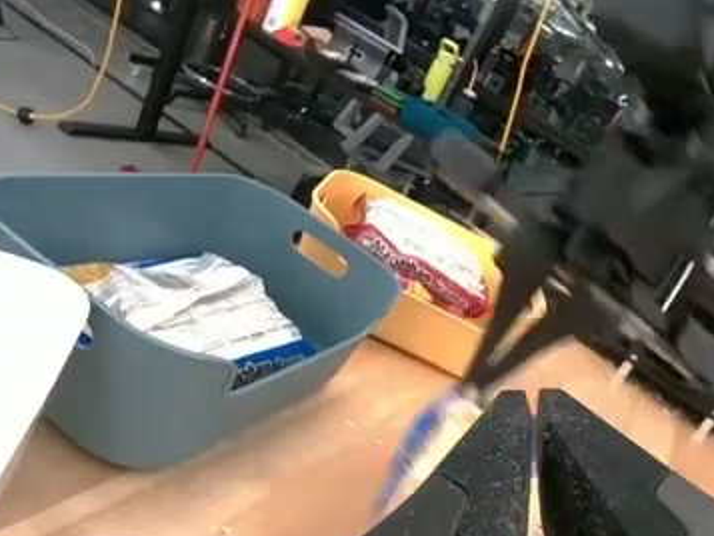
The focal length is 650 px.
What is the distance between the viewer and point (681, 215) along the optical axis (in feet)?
0.852

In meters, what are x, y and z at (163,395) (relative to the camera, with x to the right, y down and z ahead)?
(-0.079, 0.053, 0.283)

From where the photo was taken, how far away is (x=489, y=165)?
308 mm

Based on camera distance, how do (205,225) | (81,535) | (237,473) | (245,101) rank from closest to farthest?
(81,535)
(237,473)
(205,225)
(245,101)

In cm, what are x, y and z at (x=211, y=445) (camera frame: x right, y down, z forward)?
(-7.1, 8.8, 33.4)

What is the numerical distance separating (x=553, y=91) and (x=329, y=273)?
3.161 m

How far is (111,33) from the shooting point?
3841 millimetres

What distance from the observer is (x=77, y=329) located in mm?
255

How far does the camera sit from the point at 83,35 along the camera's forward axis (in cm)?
361.7

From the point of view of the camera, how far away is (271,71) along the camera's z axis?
361.8cm

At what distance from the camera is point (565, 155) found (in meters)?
3.344

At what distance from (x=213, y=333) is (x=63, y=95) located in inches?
114.98

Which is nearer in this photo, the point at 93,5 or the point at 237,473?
the point at 237,473

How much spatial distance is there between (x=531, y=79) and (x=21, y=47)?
2389mm

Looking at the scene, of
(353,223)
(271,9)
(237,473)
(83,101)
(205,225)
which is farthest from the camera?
(83,101)

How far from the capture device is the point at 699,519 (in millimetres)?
57

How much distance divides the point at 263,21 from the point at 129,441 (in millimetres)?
2204

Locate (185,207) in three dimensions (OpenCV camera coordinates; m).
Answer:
(-0.105, -0.037, 0.430)

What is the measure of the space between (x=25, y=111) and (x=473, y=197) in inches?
105.35

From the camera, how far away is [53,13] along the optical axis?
3684 mm

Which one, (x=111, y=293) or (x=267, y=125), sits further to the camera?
(x=267, y=125)

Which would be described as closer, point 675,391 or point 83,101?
point 675,391

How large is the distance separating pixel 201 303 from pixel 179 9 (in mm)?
2650
